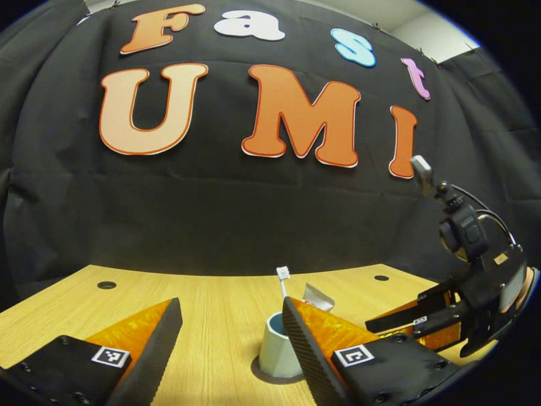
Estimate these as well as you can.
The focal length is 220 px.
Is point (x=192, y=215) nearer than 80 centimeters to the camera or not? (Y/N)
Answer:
Y
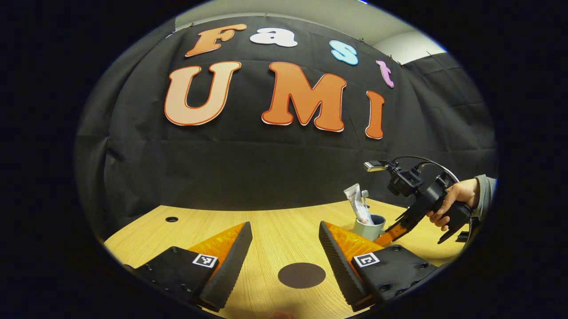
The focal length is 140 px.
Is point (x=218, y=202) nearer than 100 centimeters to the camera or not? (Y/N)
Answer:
Y
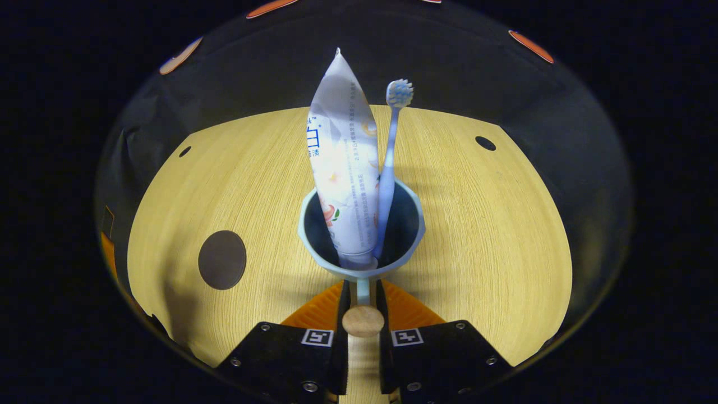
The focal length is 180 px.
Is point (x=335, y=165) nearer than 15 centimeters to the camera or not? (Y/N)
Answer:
Y
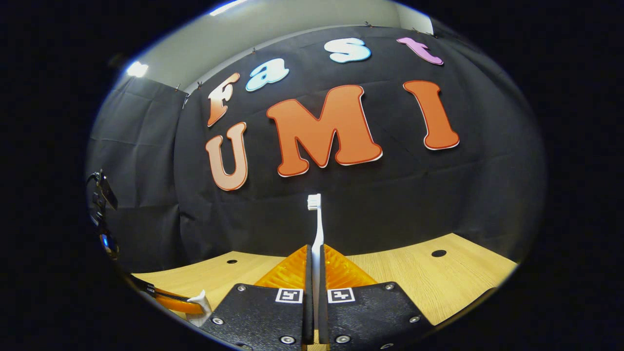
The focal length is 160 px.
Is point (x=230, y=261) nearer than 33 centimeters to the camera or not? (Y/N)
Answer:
N
